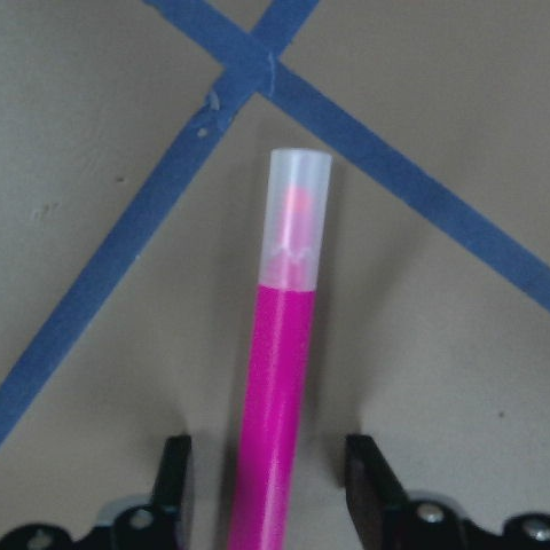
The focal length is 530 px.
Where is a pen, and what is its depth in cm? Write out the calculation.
Location: (299, 171)
Opposite edges: (250, 347), (307, 353)
Apparent span = √((307 − 250)² + (353 − 347)²) = 57 px
Real span ≈ 1.5 cm
Depth = focal length × real span ÷ apparent span = 530 × 1.5 ÷ 57 = 13.9 cm
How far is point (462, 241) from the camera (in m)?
0.147
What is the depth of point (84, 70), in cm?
14.2
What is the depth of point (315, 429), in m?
0.153
